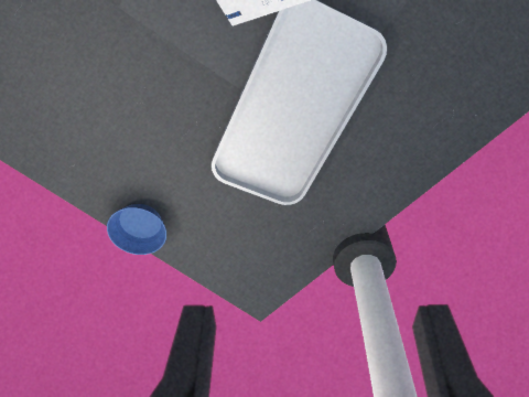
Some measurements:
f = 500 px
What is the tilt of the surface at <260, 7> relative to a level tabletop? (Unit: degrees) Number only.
46
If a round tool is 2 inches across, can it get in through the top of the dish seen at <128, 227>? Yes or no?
Yes
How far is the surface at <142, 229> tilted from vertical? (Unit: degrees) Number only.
90
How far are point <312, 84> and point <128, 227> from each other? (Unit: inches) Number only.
13
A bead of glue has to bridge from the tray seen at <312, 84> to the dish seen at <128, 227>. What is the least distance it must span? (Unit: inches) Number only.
4
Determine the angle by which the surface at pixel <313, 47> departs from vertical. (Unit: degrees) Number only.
90
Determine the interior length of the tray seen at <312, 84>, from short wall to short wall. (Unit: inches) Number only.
9
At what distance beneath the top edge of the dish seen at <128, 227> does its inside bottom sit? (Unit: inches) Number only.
1
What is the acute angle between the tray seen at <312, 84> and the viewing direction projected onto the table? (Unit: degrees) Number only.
23
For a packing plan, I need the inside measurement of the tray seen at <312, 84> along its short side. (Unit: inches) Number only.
5
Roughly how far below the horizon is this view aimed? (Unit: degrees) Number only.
57
